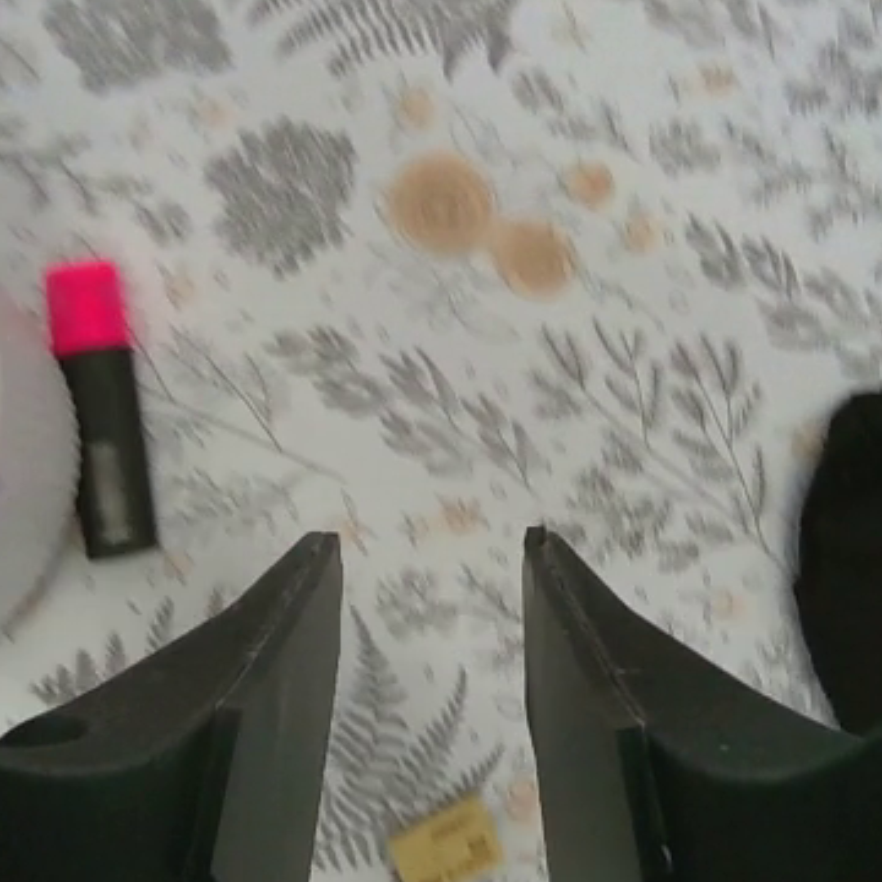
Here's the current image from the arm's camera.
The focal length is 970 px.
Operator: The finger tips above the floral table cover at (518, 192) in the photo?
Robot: no
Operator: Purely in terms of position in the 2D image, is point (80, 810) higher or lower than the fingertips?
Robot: lower
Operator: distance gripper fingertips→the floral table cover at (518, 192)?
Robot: 245 mm
